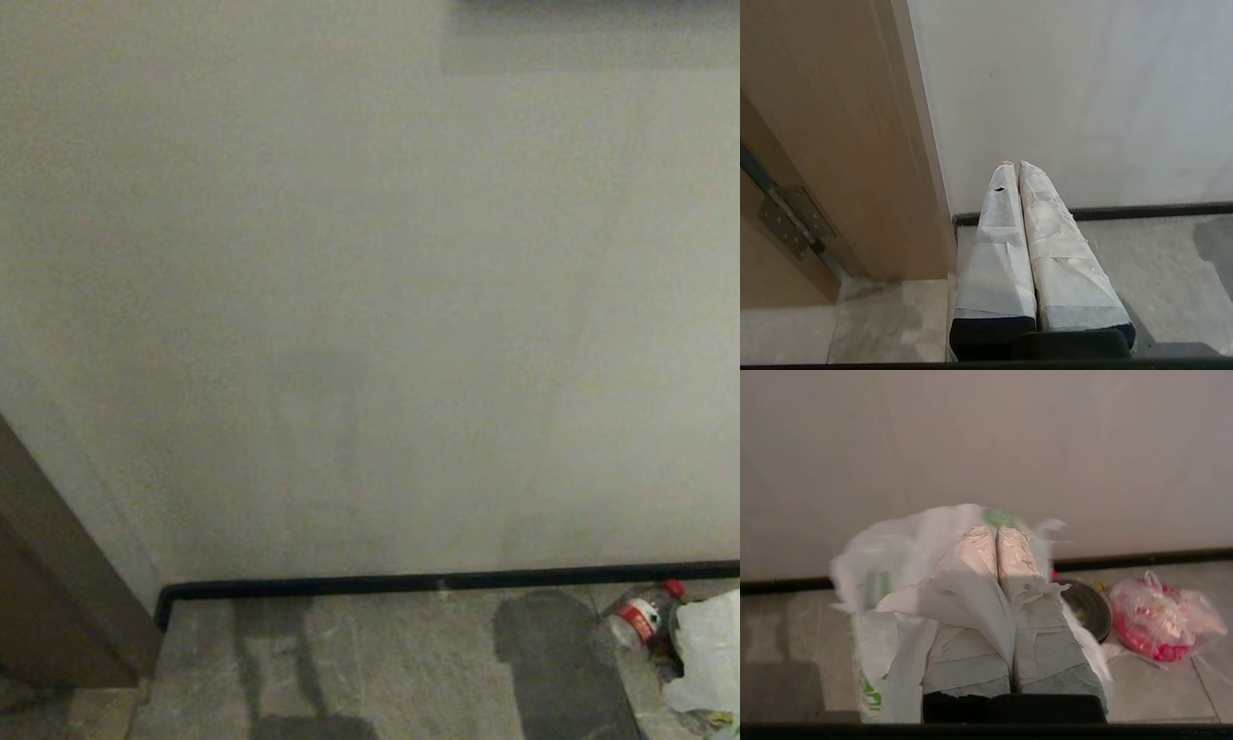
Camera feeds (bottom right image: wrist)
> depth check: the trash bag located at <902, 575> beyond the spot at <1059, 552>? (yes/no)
no
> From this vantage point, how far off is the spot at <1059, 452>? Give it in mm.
609 mm
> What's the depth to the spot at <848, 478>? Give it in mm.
608 mm
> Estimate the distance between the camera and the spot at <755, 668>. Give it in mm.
729 mm
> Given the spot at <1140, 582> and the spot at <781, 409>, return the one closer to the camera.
the spot at <781, 409>
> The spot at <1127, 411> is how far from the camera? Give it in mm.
559 mm
